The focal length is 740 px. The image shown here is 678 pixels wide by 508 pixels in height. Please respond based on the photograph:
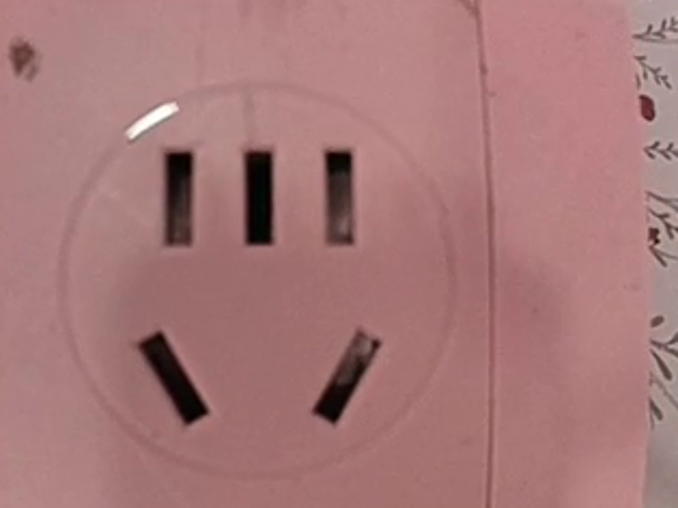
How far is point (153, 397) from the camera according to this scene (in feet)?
0.182

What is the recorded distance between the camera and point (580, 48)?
2.42 inches

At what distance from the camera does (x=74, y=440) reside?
0.054 m

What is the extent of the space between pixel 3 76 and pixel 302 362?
0.034m

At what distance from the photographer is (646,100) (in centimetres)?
16.1

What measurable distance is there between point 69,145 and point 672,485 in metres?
0.156

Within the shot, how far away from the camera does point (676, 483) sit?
15.6 centimetres

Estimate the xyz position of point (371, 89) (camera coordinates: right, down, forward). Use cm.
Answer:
(0.3, -1.3, 5.9)

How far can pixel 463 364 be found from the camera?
0.058 metres

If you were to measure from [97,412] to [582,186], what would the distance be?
44mm

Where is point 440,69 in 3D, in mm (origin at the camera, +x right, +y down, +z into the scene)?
(9, -15, 60)

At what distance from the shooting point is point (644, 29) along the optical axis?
0.533 ft

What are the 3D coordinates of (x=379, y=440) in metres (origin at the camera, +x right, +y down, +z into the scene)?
(0.003, 0.015, 0.057)

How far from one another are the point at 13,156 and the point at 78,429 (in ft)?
0.075

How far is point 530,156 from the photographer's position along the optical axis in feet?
0.198

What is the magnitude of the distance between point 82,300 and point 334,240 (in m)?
0.021

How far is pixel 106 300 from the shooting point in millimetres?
55
